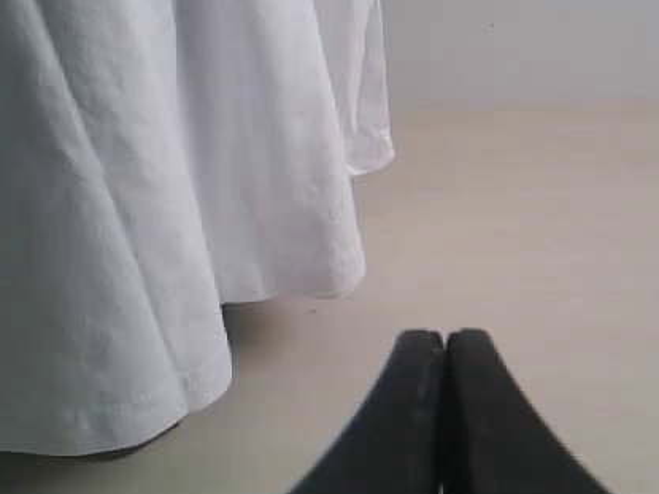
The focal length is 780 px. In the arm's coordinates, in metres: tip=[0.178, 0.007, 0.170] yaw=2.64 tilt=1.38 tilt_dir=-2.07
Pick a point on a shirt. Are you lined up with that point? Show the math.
Shirt: at (111, 137)
Going straight down, the gripper lands: below the image
Gap right in the image ≈ -0.104 m
Gap up in the image ≈ 0.136 m
Image right, in the arm's axes = (cos(yaw), sin(yaw)) = (cos(2.64), sin(2.64)) = (-0.877, 0.481)
Image up, in the arm's axes = (-sin(yaw), cos(yaw)) = (-0.481, -0.877)
Move = gap right * image right + gap up * image up = -0.104 * (-0.877, 0.481) + 0.136 * (-0.481, -0.877) = (0.026, -0.169) m
Goal = tip + move = (0.178, 0.007) + (0.026, -0.169) = (0.204, -0.162) m
Length of the move = sqrt(0.026^2 + (-0.169)^2) = 0.171 m
Lined up (within 0.02 m)? 0.171 >= 0.02, so no
